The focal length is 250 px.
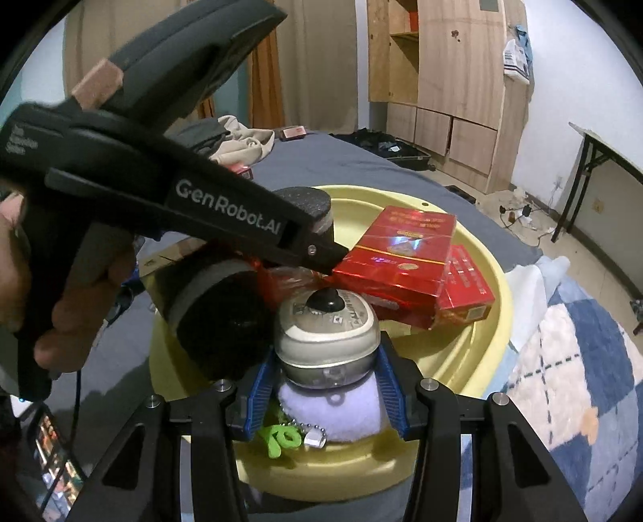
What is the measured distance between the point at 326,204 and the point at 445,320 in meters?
0.113

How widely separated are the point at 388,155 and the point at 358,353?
1.501m

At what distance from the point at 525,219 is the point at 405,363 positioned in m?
1.476

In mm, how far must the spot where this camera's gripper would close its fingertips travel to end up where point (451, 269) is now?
87

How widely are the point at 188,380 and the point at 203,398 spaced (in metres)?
0.063

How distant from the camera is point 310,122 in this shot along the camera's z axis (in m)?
1.560

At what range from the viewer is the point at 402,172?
0.343m

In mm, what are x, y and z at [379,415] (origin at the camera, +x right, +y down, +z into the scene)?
(24, 58, 95)

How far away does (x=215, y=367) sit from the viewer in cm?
11.1

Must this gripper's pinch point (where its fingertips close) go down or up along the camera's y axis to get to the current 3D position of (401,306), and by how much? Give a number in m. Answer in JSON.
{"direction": "up", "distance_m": 0.024}

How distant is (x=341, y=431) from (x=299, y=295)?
0.064 meters

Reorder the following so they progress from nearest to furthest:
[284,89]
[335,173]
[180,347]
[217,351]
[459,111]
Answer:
[217,351], [180,347], [335,173], [459,111], [284,89]

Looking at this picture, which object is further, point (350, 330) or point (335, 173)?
point (335, 173)

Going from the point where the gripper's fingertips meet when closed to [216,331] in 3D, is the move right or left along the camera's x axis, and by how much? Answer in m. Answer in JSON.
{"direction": "left", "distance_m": 0.051}

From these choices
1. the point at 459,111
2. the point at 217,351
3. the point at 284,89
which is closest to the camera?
the point at 217,351

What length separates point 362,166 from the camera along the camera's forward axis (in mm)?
360

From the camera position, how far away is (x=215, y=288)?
10.6 cm

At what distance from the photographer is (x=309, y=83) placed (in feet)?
4.353

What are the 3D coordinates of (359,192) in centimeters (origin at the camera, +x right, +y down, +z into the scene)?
(3.6, -8.8, 23.9)

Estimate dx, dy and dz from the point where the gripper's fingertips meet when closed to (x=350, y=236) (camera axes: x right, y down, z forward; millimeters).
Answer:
(25, -78, 102)

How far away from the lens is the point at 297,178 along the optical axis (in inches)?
13.22

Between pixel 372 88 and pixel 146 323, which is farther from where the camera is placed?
pixel 372 88

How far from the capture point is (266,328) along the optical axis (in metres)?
0.118

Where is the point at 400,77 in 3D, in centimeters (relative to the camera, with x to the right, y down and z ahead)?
(58.5, -154.6, 137.5)

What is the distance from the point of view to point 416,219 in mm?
155

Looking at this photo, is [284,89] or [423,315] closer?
[423,315]

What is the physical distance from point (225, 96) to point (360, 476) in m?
1.873
